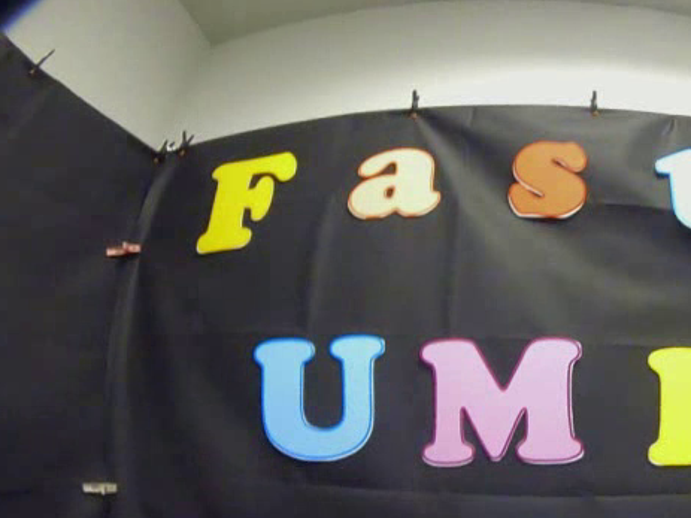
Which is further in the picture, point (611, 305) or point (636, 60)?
point (636, 60)

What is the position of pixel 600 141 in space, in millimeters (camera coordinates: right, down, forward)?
(617, -390, 1146)

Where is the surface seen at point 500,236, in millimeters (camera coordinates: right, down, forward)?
(361, -65, 1129)

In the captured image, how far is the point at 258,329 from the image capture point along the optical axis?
4.062 ft

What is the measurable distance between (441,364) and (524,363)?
18.8 centimetres

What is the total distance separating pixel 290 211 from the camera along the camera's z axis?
1.353m

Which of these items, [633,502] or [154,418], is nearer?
[633,502]

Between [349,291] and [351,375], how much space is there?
0.228m

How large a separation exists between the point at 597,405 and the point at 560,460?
16.5 cm

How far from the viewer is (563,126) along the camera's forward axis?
1203mm

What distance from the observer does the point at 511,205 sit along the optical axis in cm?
115.2

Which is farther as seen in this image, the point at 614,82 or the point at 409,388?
the point at 614,82

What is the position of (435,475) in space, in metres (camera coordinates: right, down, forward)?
(0.172, 0.533, 0.954)

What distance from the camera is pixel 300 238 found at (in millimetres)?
1305

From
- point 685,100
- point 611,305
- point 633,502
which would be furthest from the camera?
point 685,100

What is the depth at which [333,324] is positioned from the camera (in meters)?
1.174

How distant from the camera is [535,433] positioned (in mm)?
919

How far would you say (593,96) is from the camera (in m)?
1.233

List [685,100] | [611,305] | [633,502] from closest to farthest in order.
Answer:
[633,502] < [611,305] < [685,100]

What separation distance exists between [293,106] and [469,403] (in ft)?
4.124

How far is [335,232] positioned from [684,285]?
87.3cm

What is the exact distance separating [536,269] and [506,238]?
0.115 m

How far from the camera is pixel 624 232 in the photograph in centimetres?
102.4
